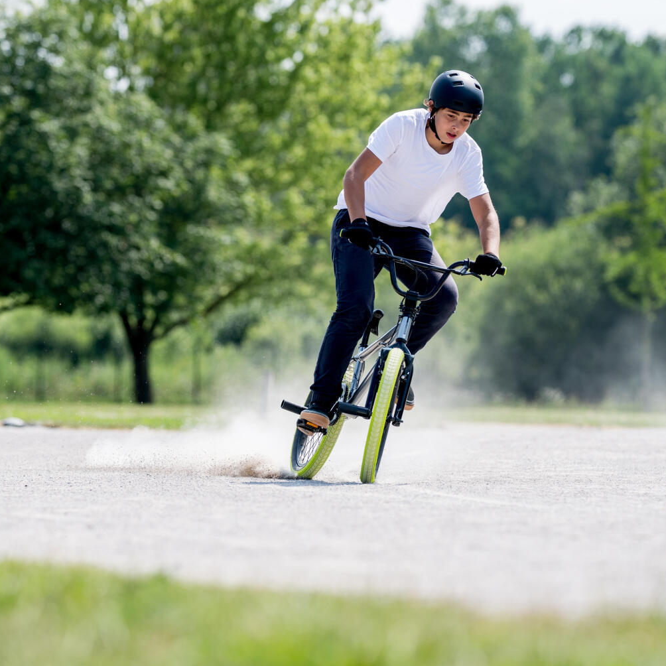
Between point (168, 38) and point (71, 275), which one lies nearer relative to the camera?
point (71, 275)

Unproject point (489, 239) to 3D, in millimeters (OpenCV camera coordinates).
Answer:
(957, -569, 13235)

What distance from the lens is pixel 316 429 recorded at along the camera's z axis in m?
12.6

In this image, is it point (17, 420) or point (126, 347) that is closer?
point (17, 420)

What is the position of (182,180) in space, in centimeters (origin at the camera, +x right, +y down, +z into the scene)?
(-347, -351, 4982)

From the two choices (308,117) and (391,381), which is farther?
(308,117)

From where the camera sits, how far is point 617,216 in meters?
75.6

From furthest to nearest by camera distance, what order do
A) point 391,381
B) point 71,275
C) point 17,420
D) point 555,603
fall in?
1. point 71,275
2. point 17,420
3. point 391,381
4. point 555,603

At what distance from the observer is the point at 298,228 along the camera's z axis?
60565mm

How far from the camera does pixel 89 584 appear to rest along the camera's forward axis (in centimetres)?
577

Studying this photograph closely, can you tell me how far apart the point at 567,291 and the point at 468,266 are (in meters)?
66.7

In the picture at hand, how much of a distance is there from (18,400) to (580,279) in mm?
30604

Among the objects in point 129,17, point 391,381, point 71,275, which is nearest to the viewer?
point 391,381

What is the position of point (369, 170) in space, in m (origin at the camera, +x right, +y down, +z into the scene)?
(0.21, -0.94, 12.49)

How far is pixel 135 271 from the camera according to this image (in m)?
46.8

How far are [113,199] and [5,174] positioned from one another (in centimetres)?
411

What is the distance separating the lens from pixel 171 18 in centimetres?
5588

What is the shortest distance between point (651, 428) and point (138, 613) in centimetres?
2486

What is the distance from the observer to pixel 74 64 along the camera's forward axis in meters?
47.6

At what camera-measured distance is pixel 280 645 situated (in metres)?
4.60

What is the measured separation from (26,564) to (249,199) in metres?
46.6

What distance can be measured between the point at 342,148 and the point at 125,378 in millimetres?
8566

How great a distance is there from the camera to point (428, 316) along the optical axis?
13.2 m
